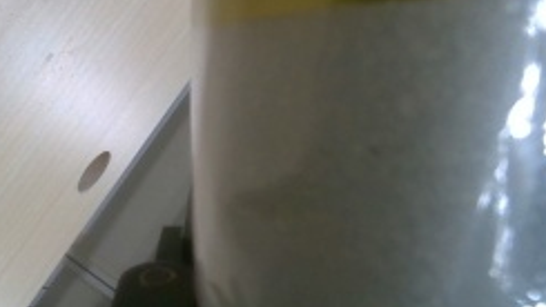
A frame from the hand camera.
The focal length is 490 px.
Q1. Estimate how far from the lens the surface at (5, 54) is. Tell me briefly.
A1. Looks like 26.4 cm.

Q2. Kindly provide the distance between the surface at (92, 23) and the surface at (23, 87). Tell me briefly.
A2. Close to 6.4 cm.

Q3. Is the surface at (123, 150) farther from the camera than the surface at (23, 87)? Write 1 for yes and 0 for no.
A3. 1

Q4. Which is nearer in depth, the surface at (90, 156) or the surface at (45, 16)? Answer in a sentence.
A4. It's the surface at (45, 16).

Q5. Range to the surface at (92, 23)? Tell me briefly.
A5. 32.0 cm, roughly.

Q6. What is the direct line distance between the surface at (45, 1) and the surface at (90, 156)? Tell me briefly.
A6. Around 19.1 cm, point to point.

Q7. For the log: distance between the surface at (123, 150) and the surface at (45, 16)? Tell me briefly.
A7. Best guess: 23.8 cm.

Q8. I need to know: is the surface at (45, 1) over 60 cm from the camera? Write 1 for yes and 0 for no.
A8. 0

